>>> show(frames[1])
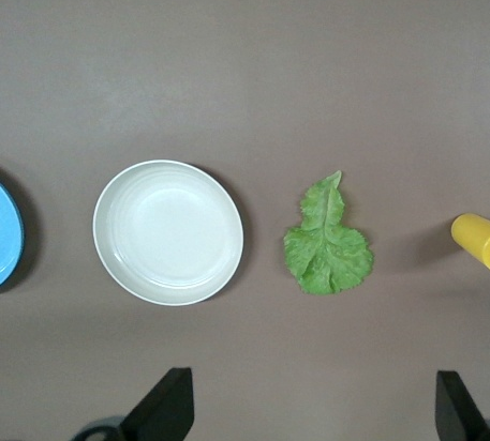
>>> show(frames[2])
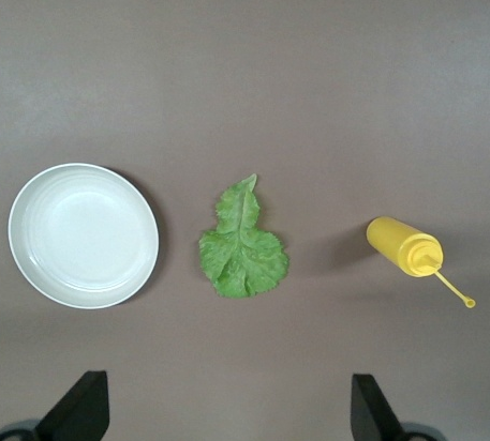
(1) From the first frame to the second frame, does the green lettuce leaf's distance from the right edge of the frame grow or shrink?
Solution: grow
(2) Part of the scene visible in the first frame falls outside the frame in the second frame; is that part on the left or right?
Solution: left
